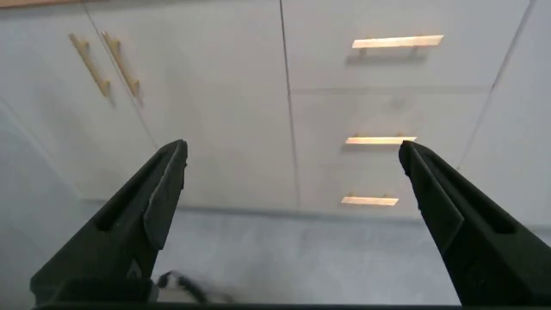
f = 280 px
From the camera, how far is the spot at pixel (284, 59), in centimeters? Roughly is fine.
Around 58 centimeters.
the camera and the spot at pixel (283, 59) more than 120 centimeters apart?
No
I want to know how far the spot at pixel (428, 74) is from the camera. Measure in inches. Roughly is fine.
Looks like 22 inches.
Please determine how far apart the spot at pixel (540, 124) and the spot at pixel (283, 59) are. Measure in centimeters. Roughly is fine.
Approximately 59 centimeters.
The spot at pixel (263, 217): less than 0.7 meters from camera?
No
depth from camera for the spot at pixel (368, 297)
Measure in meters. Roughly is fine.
The depth is 0.77 meters.
